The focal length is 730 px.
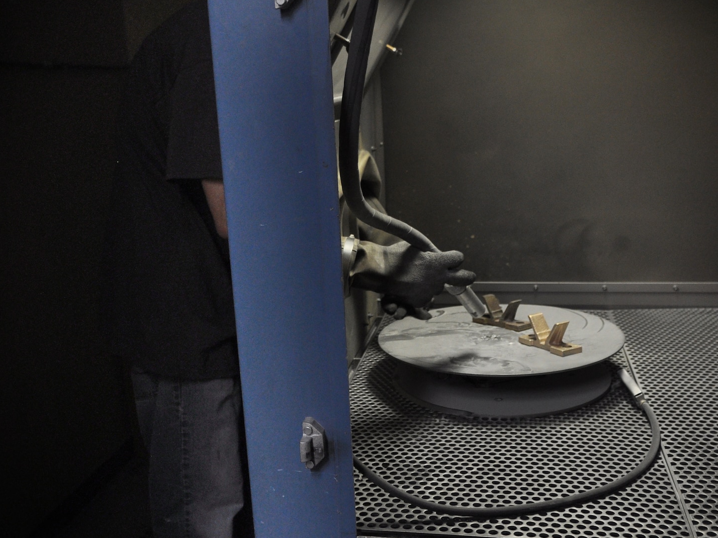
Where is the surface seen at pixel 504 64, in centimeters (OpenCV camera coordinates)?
(34, -48, 168)

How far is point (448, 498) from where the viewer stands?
91cm

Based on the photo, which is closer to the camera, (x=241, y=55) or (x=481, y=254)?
(x=241, y=55)

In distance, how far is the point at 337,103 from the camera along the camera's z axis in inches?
40.4

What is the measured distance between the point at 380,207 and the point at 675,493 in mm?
845

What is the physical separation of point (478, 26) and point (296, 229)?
43.6 inches

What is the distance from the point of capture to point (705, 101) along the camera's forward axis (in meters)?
1.59

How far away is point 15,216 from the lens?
6.62 ft

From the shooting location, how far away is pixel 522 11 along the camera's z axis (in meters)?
1.64

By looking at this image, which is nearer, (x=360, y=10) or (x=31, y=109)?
(x=360, y=10)

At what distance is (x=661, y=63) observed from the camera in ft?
5.24

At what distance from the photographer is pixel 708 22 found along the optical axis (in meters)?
1.55

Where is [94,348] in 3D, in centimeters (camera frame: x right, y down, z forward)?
(-82, 25, 233)

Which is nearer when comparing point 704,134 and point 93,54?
point 704,134

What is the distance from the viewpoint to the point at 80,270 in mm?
2248

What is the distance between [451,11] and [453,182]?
40 cm

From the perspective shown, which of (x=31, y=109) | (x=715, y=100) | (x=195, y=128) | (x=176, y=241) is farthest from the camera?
(x=31, y=109)

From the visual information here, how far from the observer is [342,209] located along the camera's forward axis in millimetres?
1294

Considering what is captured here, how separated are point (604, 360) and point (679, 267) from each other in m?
0.58

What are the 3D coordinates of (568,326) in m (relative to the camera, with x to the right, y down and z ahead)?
(0.39, 0.11, 1.36)

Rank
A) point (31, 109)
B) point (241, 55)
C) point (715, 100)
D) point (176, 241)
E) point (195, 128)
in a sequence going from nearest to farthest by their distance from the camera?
point (241, 55)
point (195, 128)
point (176, 241)
point (715, 100)
point (31, 109)

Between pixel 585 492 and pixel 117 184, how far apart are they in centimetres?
97

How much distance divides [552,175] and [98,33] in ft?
4.74
